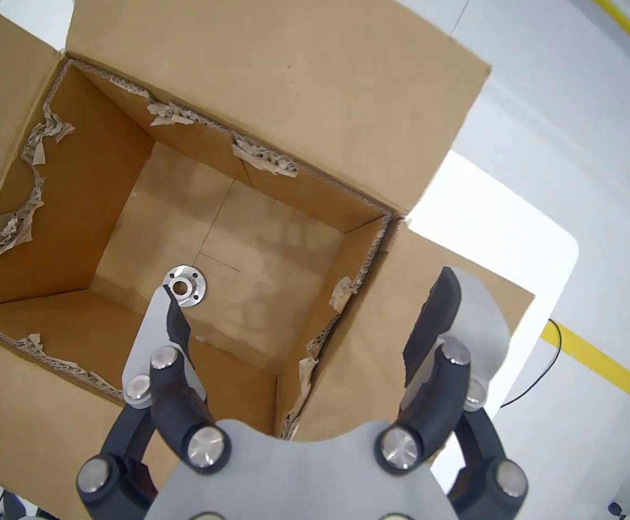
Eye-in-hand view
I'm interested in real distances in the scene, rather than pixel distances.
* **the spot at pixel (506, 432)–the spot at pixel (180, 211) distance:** 53.4 inches
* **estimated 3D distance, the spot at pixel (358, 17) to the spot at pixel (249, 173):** 6.8 inches
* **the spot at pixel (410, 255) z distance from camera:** 8.3 inches
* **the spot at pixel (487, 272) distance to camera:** 8.2 inches
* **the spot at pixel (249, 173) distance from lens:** 11.3 inches
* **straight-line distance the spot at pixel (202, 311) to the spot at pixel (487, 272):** 13.1 inches
